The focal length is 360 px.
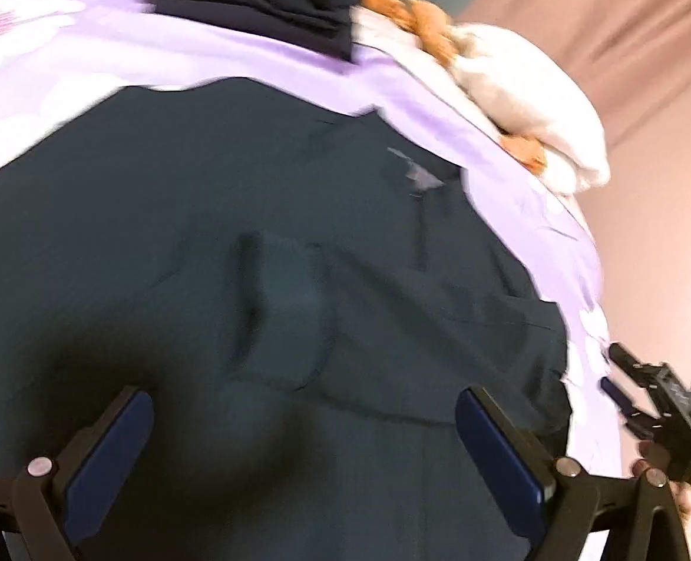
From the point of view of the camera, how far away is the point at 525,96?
0.578m

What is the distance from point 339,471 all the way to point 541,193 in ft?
2.137

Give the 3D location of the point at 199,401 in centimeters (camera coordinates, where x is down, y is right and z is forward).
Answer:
(5.8, -6.9, 15.7)

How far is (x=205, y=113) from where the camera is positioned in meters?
0.249

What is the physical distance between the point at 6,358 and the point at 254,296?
0.142m

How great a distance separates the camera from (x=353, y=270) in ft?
0.859

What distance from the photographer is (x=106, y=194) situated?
0.169 m

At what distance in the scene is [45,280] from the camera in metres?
0.131

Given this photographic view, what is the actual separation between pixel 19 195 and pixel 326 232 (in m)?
0.210

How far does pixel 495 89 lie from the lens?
59.7 cm

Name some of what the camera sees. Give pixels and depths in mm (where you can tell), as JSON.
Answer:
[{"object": "big dark green garment", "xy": [167, 268], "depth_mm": 177}, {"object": "purple flowered bedspread", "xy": [13, 78]}]

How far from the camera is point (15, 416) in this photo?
0.099 metres

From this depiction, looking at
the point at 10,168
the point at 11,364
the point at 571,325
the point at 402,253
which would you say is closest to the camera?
the point at 11,364

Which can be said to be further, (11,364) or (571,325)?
(571,325)

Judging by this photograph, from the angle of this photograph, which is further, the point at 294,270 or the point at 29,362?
the point at 294,270

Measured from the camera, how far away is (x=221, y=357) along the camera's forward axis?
174mm

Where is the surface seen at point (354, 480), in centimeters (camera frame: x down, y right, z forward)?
(11.3, 0.7, 18.4)

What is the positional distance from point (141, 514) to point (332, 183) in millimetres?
272
